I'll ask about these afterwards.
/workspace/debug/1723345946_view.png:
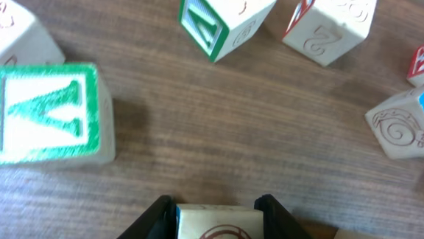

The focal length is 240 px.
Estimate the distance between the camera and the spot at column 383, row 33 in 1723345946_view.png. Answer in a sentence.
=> Along the camera's viewing axis, the spot at column 383, row 33 in 1723345946_view.png is 16.4 cm out.
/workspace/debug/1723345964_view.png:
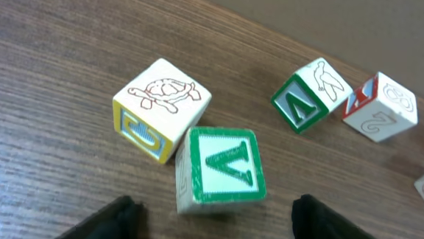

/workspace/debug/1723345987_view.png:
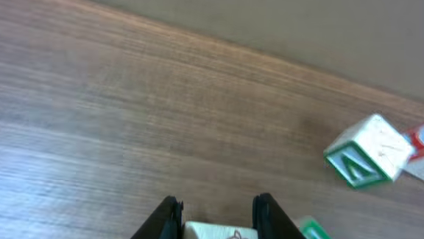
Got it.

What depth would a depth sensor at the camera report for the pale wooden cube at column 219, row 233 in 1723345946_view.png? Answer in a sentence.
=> The estimated depth of the pale wooden cube at column 219, row 233 in 1723345946_view.png from the camera is 7.6 cm.
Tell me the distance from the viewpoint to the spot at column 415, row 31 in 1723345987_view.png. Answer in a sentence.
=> From the lens, the spot at column 415, row 31 in 1723345987_view.png is about 15.9 cm away.
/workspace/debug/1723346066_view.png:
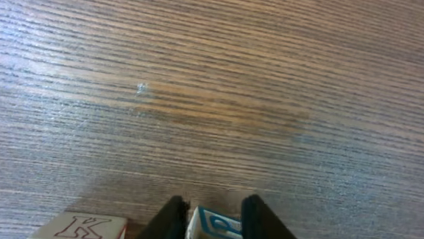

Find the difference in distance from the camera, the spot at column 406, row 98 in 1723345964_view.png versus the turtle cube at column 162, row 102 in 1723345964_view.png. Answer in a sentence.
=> The offset in depth of the spot at column 406, row 98 in 1723345964_view.png relative to the turtle cube at column 162, row 102 in 1723345964_view.png is 5.6 cm.
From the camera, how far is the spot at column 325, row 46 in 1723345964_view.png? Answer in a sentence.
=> The camera depth at the spot at column 325, row 46 in 1723345964_view.png is 20.8 cm.
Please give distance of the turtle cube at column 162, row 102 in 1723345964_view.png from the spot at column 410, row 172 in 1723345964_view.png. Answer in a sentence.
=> The Euclidean distance from the turtle cube at column 162, row 102 in 1723345964_view.png to the spot at column 410, row 172 in 1723345964_view.png measures 19.0 cm.
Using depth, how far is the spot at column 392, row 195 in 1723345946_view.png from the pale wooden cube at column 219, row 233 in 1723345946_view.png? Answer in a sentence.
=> The actual distance between the spot at column 392, row 195 in 1723345946_view.png and the pale wooden cube at column 219, row 233 in 1723345946_view.png is close to 11.4 cm.
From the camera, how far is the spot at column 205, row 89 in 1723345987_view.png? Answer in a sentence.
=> From the lens, the spot at column 205, row 89 in 1723345987_view.png is about 16.5 cm away.
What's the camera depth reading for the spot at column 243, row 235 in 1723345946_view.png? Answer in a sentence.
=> The spot at column 243, row 235 in 1723345946_view.png lies at roughly 7.7 cm from the camera.
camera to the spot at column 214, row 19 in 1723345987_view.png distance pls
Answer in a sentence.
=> Along the camera's viewing axis, the spot at column 214, row 19 in 1723345987_view.png is 17.7 cm out.
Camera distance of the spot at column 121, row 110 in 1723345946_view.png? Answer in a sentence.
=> Along the camera's viewing axis, the spot at column 121, row 110 in 1723345946_view.png is 10.8 cm out.
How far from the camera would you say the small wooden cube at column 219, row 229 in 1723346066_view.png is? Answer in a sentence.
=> The camera sees the small wooden cube at column 219, row 229 in 1723346066_view.png at a depth of 9.9 cm.
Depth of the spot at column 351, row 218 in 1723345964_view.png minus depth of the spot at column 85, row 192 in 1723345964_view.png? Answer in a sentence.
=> The front-to-back separation from the spot at column 85, row 192 in 1723345964_view.png back to the spot at column 351, row 218 in 1723345964_view.png is 3.5 cm.
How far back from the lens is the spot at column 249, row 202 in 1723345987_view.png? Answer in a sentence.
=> Along the camera's viewing axis, the spot at column 249, row 202 in 1723345987_view.png is 13.5 cm out.
